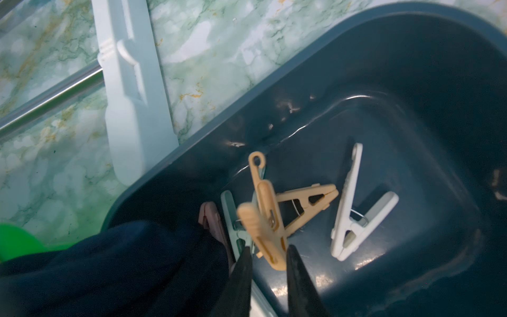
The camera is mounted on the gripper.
If this photo were printed on clear film and viewed from the front, would the mint-green clothespin at column 231, row 217 be on the left or right of the white clothespin at column 344, row 211?
=> left
Looking at the front of a transparency of this image, is the white clothespin at column 344, row 211 on the left or right of the mint-green clothespin at column 231, row 217?
=> right
If the gripper is at the image centre, which way, left or right, must it move in the image to get away from the dark teal bin at column 412, row 82?
=> left
